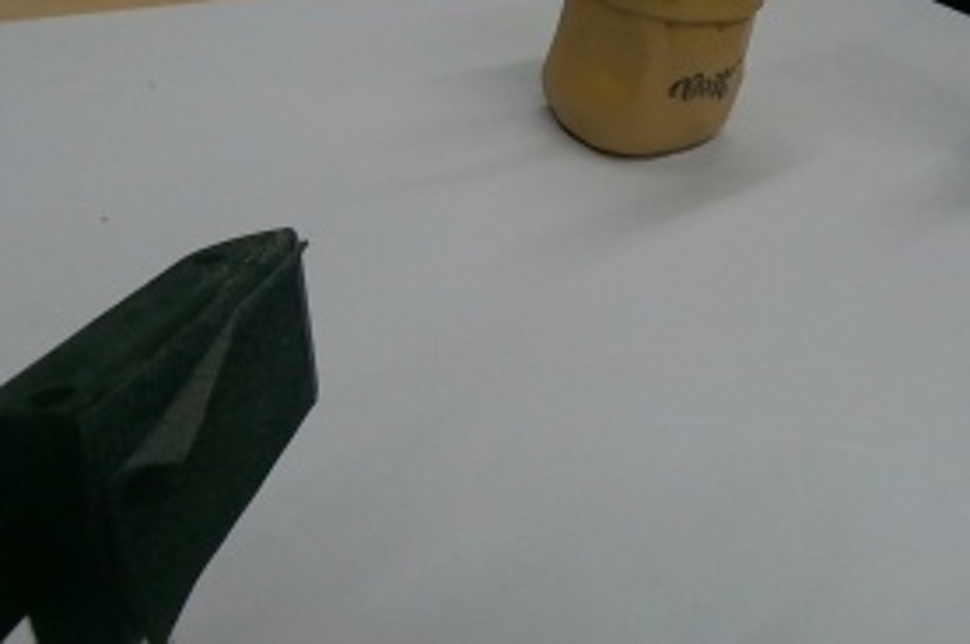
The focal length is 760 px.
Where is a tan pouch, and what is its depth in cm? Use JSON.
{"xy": [642, 68], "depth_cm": 28.9}
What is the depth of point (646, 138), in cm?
30.5
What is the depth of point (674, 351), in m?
0.228
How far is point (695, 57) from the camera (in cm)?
29.2
